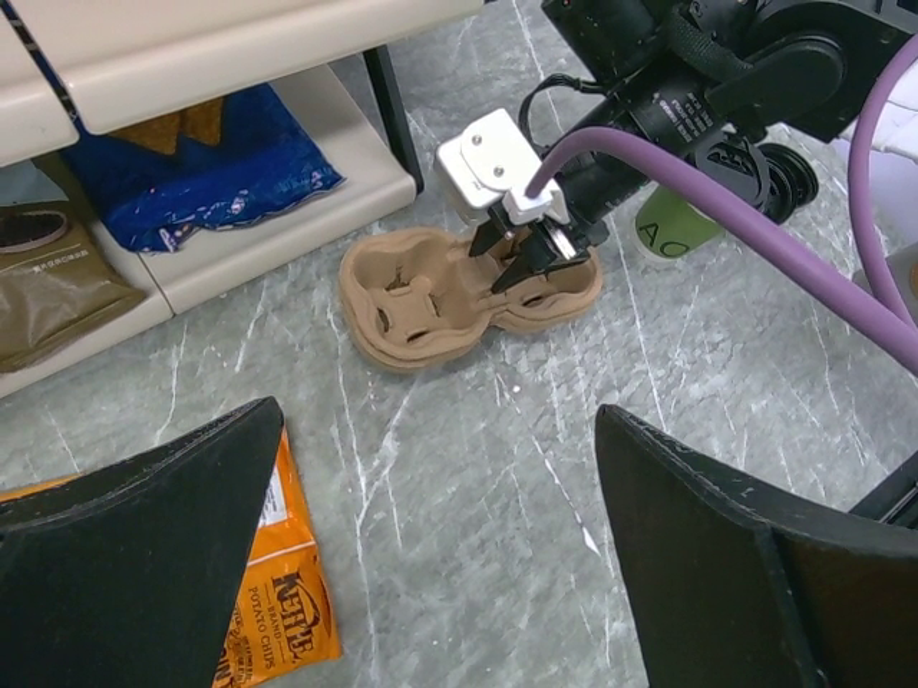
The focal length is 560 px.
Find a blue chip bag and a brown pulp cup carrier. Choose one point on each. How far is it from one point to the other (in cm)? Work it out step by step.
Blue chip bag: pixel (151, 197), depth ≈ 39.3 cm
Brown pulp cup carrier: pixel (419, 301), depth ≈ 46.9 cm
Difference across the image ≈ 19.7 cm
Depth difference = 46.9 - 39.3 = 7.6 cm
Straight-line distance = sqrt(difference across the image^2 + depth difference^2) = sqrt(19.7^2 + 7.6^2) = 21.1 cm
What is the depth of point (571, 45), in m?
0.30
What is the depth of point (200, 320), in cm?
43.9
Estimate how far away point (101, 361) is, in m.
0.41
